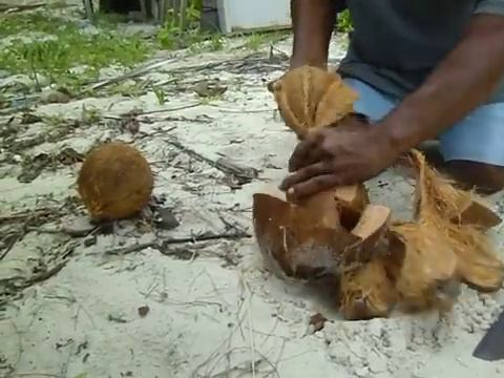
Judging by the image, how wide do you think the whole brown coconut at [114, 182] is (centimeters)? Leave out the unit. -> 13
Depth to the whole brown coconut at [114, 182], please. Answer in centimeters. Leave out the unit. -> 207
